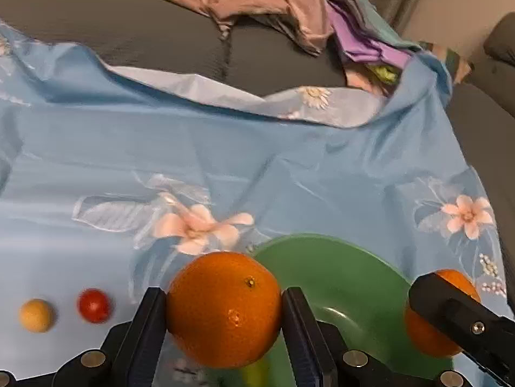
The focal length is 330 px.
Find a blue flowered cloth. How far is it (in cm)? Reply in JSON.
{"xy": [53, 172], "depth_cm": 34.7}
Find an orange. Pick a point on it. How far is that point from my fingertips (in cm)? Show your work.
Where the fingertips would meet: pixel (226, 297), depth ≈ 13.1 cm
Orange: pixel (224, 298), depth ≈ 10.3 cm
Ahead = object depth - fingertip depth = 10.3 - 13.1 = -2.8 cm
Right of the fingertips ≈ -0.1 cm
Down from the fingertips ≈ -0.7 cm
Straight-line distance = √(ahead² + right² + down²) = √((-2.8)² + (-0.1)² + (-0.7)²) = 2.9 cm
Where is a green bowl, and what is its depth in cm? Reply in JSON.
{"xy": [354, 291], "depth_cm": 31.0}
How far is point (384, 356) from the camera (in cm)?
28.3
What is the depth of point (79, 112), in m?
0.474
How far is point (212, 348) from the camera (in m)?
0.100
